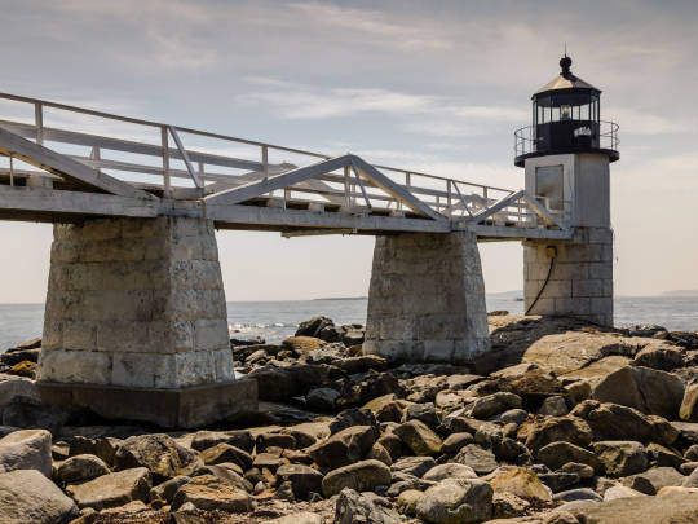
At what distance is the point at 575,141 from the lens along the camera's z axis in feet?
85.1

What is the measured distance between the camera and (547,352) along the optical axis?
19.1 m

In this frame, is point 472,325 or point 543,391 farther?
point 472,325

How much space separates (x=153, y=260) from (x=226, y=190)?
197 cm

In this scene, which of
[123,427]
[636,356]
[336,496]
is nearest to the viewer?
[336,496]

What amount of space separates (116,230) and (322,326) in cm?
1501

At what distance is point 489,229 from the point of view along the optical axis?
2033 centimetres

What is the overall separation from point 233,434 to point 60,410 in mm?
2721

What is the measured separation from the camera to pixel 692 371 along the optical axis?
15615mm

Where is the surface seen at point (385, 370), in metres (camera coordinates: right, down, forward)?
(0.88, 2.58, 17.98)

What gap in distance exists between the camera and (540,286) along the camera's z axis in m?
26.8

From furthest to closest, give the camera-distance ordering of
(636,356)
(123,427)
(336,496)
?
(636,356) > (123,427) > (336,496)

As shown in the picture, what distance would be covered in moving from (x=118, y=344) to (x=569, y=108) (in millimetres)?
19485

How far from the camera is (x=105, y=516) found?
262 inches

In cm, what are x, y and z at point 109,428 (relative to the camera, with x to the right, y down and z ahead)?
(-351, 244, 1109)

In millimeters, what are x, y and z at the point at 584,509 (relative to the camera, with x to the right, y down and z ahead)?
(2016, 2110, 6443)

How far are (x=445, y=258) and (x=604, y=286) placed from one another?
974cm

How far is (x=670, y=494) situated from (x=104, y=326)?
8.60 m

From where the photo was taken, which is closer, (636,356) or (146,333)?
(146,333)

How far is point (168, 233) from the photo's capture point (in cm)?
1153

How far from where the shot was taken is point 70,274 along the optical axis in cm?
1241

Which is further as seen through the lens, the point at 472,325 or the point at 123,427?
the point at 472,325

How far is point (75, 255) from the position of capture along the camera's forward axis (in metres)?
12.4
